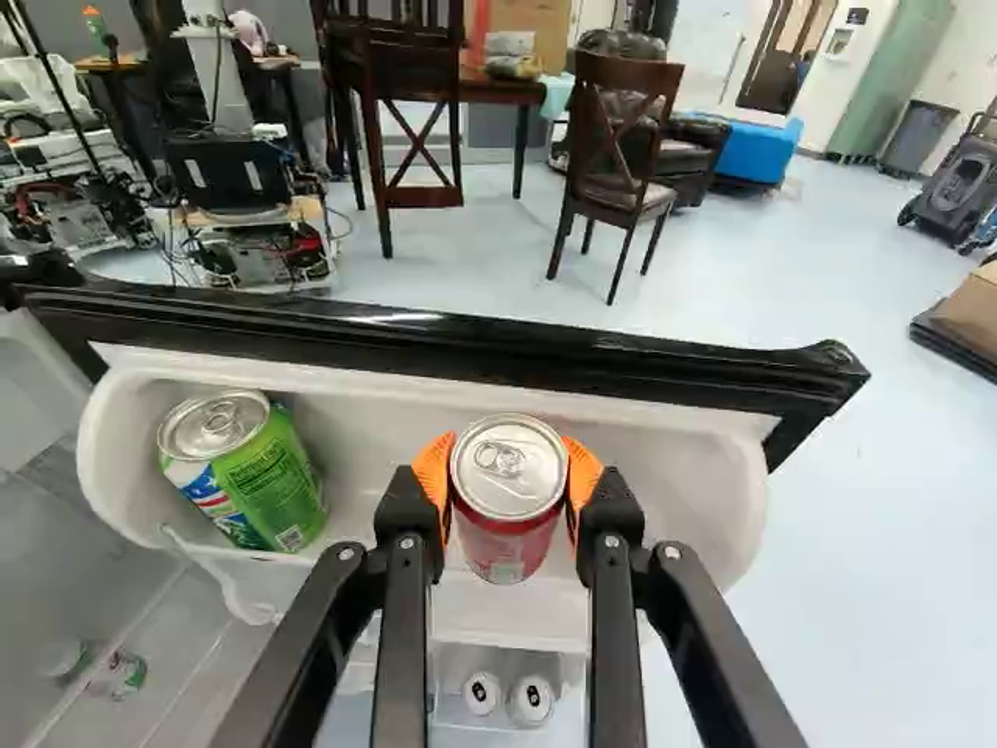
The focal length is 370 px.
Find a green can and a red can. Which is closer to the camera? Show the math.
Green can: pixel (234, 455), depth ≈ 19.7 cm
Red can: pixel (510, 458), depth ≈ 15.1 cm
Depths: 15.1 < 19.7
Closer: red can
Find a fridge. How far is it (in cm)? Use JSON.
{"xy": [697, 396], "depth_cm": 21.8}
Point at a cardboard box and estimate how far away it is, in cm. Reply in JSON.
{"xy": [541, 19], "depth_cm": 174.6}
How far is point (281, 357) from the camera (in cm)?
20.8
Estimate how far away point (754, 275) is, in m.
2.196
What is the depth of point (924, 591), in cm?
93.6
